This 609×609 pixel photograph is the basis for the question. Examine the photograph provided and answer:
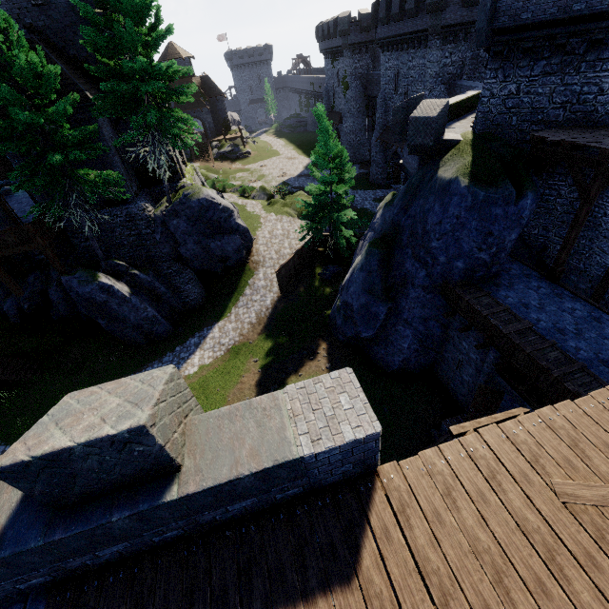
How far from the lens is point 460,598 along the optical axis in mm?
3090

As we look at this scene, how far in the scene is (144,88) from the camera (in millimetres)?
14117

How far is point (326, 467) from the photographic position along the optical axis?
3709 millimetres

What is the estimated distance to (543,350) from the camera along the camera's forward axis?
1000 cm

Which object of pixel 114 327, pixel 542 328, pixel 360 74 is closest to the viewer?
pixel 542 328

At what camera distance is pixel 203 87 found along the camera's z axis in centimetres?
5378

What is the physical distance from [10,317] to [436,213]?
2749cm

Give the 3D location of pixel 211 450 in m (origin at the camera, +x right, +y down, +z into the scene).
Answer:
(-1.09, 1.71, 3.56)

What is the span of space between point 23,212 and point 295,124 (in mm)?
64392

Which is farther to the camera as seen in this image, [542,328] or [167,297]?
[167,297]

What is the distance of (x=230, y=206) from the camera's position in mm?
21984

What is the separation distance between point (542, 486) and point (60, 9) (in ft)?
91.9

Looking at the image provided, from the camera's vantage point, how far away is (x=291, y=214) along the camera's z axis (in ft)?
96.8

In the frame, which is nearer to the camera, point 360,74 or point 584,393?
point 584,393

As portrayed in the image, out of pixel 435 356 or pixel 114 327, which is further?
pixel 114 327

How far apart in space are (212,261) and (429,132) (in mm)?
16148

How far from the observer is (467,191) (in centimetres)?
1233

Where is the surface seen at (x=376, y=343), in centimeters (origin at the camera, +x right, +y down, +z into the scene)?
(413, 221, 1750)

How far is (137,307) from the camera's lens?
19.7 metres

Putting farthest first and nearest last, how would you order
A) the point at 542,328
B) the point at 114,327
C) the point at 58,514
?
the point at 114,327 → the point at 542,328 → the point at 58,514

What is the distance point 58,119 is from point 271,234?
50.8 ft

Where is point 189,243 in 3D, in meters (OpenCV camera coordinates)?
(-7.80, -4.18, 20.72)

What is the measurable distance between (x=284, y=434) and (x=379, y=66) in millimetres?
60455
